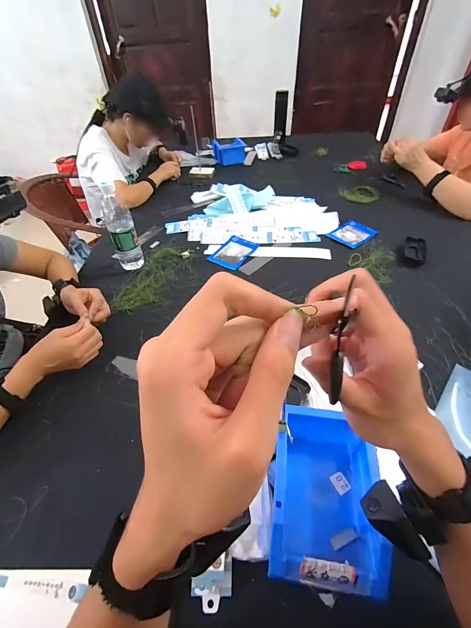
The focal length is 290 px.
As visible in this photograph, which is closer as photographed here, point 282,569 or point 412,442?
point 412,442

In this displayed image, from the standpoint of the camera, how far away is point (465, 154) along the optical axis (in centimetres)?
123.5

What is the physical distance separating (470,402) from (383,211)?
2.578ft

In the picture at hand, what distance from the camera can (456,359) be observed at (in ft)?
1.866

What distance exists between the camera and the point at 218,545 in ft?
0.728

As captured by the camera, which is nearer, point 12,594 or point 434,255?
point 12,594

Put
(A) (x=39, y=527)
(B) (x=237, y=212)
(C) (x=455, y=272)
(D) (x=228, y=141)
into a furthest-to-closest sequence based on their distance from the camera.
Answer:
1. (D) (x=228, y=141)
2. (B) (x=237, y=212)
3. (C) (x=455, y=272)
4. (A) (x=39, y=527)

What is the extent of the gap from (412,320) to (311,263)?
0.981ft

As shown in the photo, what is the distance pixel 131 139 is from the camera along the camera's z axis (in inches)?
46.20

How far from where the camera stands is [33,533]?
0.395 metres

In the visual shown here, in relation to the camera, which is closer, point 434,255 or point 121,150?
point 434,255

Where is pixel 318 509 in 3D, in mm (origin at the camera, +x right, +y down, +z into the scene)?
(114, 268, 395)

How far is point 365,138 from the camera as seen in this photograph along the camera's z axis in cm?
180.2

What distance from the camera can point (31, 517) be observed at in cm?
41.0

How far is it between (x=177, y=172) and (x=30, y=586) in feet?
4.431

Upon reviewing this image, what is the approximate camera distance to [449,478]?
22.4 centimetres

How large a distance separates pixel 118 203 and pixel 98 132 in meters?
0.674

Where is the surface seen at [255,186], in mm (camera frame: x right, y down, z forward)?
(88, -574, 1301)

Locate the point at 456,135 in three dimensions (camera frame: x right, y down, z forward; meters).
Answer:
(0.961, -0.774, 1.252)

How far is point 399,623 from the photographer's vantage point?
413 mm

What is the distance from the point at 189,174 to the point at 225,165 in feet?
0.650

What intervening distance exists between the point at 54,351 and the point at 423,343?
71.9 centimetres

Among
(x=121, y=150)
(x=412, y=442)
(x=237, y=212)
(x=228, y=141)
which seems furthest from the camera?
(x=228, y=141)
